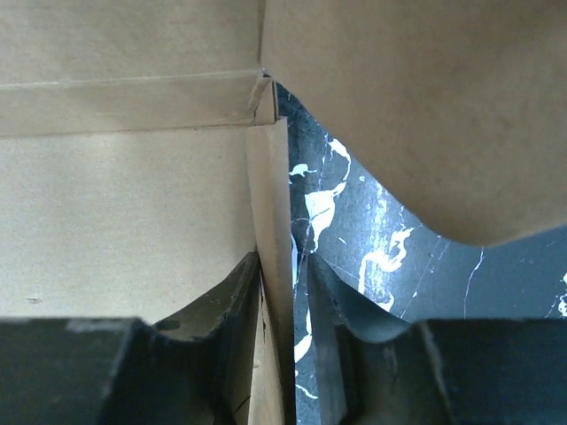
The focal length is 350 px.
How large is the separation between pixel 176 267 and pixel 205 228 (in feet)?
0.069

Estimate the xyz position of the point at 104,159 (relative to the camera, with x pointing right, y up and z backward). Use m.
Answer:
(-0.072, 0.022, -0.136)

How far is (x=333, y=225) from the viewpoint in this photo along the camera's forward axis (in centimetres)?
15.7

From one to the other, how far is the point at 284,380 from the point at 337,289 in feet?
0.126

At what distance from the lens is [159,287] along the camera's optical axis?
150 millimetres

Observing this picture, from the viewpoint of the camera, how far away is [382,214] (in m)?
0.160

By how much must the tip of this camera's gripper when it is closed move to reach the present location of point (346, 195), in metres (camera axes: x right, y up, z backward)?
(0.028, 0.029, -0.005)

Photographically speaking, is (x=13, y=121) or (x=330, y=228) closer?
(x=13, y=121)

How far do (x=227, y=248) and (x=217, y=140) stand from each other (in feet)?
0.151

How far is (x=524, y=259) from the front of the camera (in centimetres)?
18.0

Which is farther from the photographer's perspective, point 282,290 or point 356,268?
point 356,268

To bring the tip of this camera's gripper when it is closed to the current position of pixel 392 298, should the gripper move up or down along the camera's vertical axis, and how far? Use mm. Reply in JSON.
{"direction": "down", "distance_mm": 22}

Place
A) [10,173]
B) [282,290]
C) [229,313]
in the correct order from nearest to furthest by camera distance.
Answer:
[229,313]
[282,290]
[10,173]

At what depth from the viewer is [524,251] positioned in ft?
0.586

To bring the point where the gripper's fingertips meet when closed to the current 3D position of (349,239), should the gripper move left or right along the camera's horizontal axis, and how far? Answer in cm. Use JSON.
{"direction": "right", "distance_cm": 3.1}

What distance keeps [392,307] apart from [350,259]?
3.5cm

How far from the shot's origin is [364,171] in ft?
0.504

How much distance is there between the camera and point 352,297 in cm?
9.5

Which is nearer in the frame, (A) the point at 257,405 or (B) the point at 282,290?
(B) the point at 282,290

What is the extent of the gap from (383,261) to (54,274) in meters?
0.144

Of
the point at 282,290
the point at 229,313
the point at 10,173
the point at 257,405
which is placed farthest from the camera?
the point at 257,405

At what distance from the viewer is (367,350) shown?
0.144 feet

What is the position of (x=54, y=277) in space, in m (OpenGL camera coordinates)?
(-0.096, -0.025, -0.142)

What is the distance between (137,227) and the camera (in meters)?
0.143

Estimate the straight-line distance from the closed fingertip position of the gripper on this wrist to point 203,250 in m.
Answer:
0.035

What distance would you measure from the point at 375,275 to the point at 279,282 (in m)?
0.073

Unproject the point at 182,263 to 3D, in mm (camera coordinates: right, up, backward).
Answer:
(-45, -20, -150)
